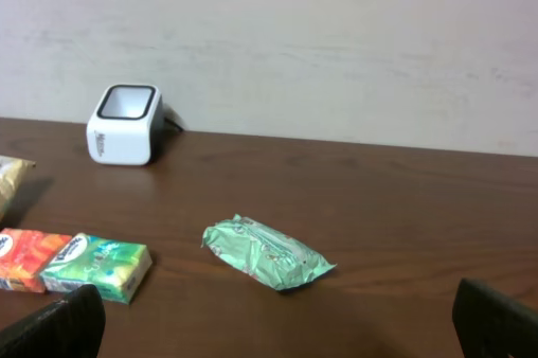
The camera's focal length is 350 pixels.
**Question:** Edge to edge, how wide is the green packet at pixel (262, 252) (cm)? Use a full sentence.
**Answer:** From the image, the width of the green packet at pixel (262, 252) is estimated at 4.8 cm.

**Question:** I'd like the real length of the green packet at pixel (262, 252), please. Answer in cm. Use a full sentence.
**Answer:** The longest measurement of the green packet at pixel (262, 252) is around 10.7 cm.

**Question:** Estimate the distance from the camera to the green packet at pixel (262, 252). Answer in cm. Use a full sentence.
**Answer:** The z-distance from the camera to the green packet at pixel (262, 252) is 30.7 cm.

